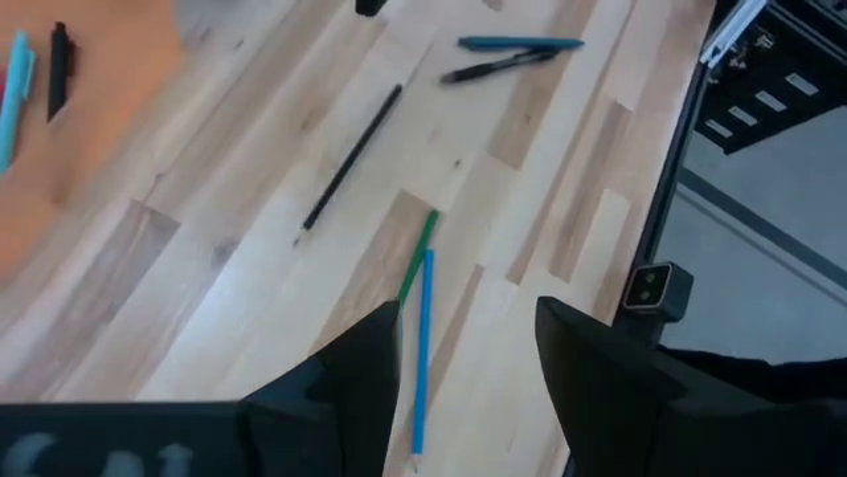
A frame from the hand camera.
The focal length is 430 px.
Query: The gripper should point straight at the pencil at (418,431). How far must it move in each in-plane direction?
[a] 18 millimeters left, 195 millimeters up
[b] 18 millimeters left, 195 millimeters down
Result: [b]
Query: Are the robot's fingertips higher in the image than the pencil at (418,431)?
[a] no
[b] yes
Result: [b]
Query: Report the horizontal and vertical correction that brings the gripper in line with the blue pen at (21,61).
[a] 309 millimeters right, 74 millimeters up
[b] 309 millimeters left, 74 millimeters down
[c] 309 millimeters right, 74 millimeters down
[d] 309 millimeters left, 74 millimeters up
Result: [d]
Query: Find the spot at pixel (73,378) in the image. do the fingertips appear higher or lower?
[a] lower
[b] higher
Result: [b]
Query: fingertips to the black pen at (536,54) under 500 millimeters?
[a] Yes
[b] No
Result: [a]
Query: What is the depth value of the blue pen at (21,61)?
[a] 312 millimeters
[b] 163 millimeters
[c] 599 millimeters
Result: [a]
